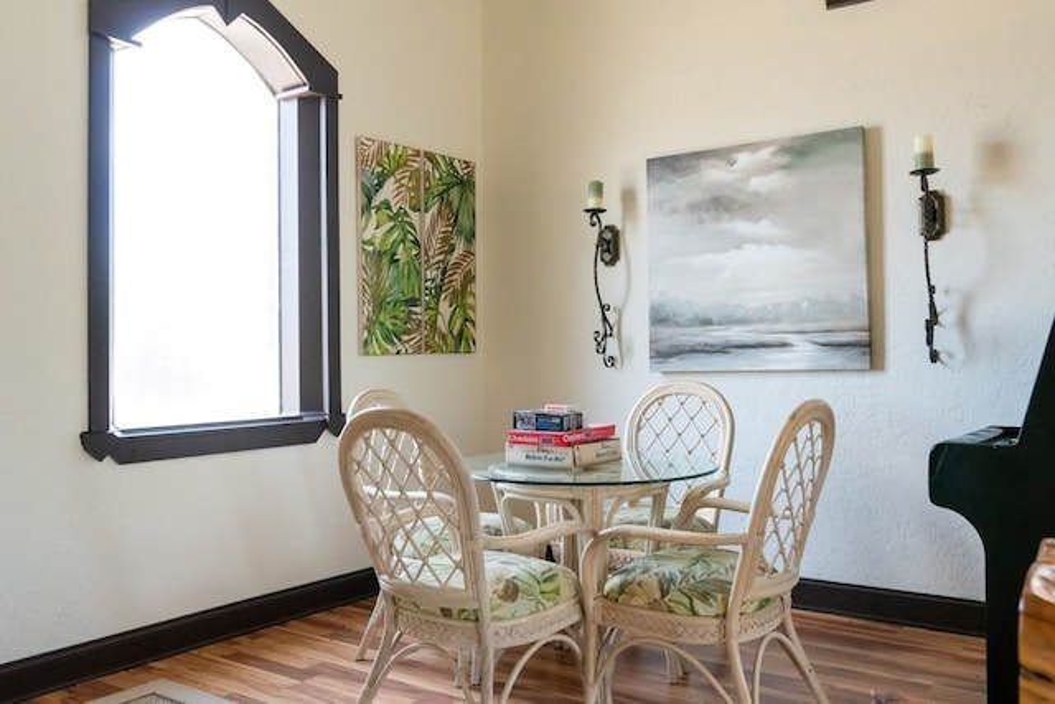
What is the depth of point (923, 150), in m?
3.088
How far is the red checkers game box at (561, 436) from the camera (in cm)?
258.8
